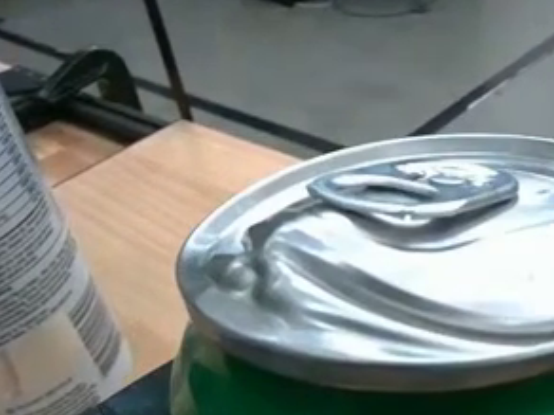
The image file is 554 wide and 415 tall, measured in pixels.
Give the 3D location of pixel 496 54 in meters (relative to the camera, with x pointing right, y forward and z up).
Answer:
(0.880, 2.405, 0.622)

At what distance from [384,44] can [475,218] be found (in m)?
2.725

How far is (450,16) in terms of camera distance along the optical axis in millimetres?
2834

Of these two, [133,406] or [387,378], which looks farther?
[133,406]

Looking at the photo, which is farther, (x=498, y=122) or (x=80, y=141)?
(x=498, y=122)

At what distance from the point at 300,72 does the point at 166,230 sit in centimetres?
231.6

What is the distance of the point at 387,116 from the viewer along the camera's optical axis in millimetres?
2109

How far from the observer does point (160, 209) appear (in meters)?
0.316

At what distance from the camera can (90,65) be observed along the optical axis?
532 millimetres

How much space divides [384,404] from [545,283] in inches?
0.82

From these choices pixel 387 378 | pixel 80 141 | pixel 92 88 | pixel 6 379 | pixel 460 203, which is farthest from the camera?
pixel 92 88

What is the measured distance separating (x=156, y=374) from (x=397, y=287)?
0.042 metres

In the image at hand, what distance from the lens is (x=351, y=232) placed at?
0.228 ft

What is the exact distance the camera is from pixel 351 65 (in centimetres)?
252.4

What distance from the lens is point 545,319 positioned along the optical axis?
5.4cm

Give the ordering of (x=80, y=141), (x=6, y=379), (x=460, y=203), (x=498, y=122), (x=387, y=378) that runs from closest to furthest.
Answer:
(x=387, y=378) < (x=460, y=203) < (x=6, y=379) < (x=80, y=141) < (x=498, y=122)

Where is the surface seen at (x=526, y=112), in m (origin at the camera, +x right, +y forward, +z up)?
(0.852, 2.017, 0.330)

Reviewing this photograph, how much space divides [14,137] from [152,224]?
0.138 meters

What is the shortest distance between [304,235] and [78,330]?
0.452ft

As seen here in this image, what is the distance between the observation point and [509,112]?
2.034m

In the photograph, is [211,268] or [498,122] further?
[498,122]

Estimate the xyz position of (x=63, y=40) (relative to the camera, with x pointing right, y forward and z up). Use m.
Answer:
(-0.948, 3.111, 0.753)

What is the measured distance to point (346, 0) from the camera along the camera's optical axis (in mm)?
3211
